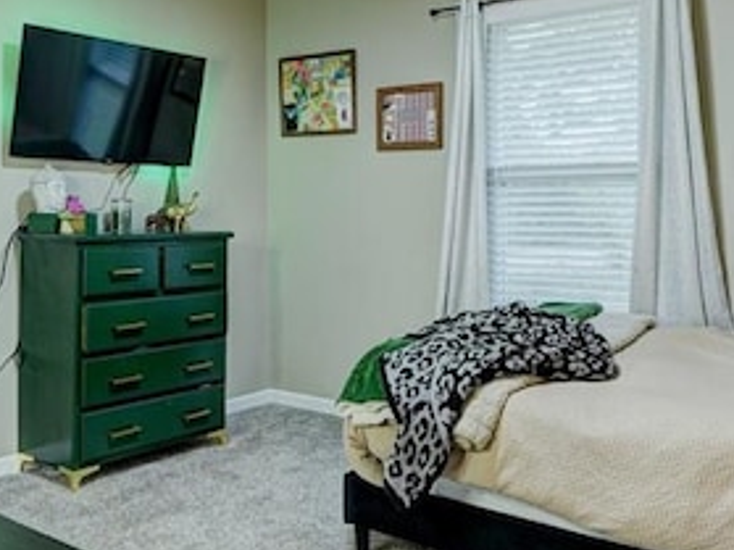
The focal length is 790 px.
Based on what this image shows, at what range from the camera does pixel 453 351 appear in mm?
2345

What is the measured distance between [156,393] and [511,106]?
205 cm

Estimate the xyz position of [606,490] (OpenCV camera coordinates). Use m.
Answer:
(0.59, 0.52, 2.00)

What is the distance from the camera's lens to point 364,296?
168 inches

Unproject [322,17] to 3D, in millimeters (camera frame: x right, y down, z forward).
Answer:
(-244, -1432, 4279)

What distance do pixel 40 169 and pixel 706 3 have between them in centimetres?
292

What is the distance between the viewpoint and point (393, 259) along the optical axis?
414 centimetres

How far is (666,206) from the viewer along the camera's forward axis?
3.15 m

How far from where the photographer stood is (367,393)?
8.15ft

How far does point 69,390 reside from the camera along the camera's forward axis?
3295 mm

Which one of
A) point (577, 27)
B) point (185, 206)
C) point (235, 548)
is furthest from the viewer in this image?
point (185, 206)

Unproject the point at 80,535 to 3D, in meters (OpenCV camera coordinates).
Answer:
(-0.97, 0.88, 2.83)

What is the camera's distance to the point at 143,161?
383cm

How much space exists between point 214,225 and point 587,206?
1989 mm

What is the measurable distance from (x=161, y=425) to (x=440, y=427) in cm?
176

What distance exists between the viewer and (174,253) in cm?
359

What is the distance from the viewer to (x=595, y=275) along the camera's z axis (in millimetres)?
3469

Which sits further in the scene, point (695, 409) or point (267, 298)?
point (267, 298)

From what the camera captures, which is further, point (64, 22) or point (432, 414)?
point (64, 22)

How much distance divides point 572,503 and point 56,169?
2680 mm

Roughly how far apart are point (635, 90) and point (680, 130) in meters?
0.30

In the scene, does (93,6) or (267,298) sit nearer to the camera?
(93,6)

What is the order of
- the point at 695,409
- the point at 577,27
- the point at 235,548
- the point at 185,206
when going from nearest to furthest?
the point at 695,409 → the point at 235,548 → the point at 577,27 → the point at 185,206
